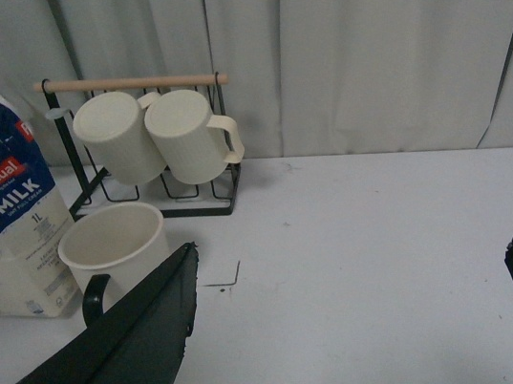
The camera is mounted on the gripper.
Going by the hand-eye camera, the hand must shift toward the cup down.
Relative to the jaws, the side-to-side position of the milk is 24.3 centimetres left.
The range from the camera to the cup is 39.3 centimetres.
